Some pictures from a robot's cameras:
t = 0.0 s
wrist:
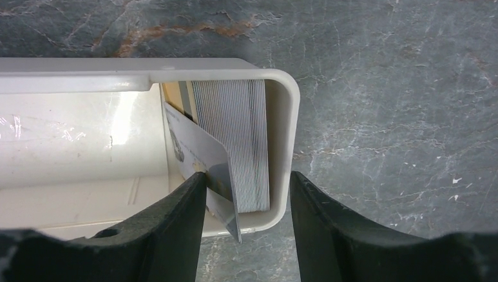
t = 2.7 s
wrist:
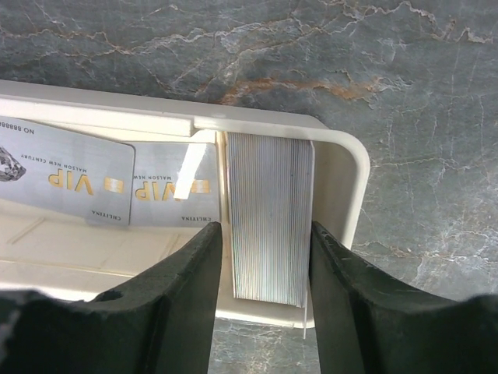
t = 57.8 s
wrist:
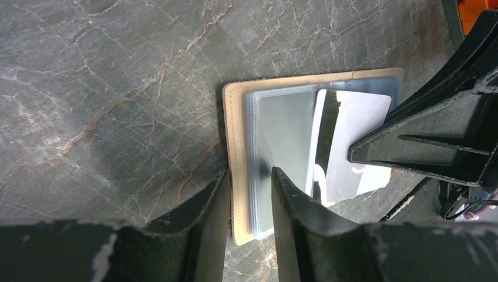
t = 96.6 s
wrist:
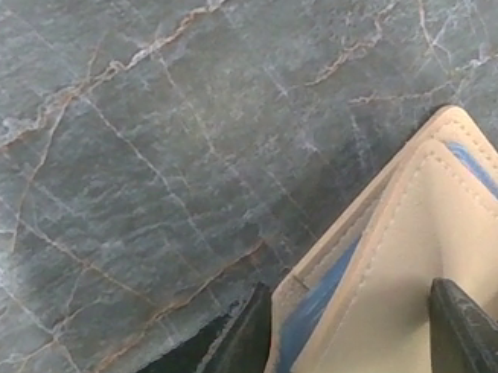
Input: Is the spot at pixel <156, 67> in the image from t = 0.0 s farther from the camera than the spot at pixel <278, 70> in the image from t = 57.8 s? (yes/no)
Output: No.
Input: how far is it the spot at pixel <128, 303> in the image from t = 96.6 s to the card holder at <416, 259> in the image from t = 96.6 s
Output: 0.062 metres.
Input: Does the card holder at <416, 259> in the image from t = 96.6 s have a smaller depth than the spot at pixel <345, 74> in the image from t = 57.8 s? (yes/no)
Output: Yes.
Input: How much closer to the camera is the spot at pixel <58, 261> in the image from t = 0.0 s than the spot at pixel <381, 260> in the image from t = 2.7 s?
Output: 0.175 metres.
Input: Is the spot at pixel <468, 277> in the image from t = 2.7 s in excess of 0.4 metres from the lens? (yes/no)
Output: No.
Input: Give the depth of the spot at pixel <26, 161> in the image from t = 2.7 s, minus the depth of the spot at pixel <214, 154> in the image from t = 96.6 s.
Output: 0.034 metres.
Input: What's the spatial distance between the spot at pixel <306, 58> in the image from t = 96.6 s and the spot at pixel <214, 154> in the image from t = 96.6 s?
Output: 0.030 metres.
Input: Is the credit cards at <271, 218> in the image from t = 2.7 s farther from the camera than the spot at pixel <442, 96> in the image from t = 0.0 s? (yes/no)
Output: No.
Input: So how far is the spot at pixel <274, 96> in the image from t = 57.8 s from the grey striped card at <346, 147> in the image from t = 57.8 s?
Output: 0.075 metres.
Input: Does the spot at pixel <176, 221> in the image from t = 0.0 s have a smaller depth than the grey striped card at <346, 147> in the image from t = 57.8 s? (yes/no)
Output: Yes.
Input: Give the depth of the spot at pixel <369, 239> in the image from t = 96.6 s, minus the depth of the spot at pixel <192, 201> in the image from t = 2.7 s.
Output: -0.049 metres.
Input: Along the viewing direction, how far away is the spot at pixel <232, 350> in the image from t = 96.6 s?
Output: 0.102 metres.
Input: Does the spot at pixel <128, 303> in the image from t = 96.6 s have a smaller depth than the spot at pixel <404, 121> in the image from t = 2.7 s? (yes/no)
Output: Yes.
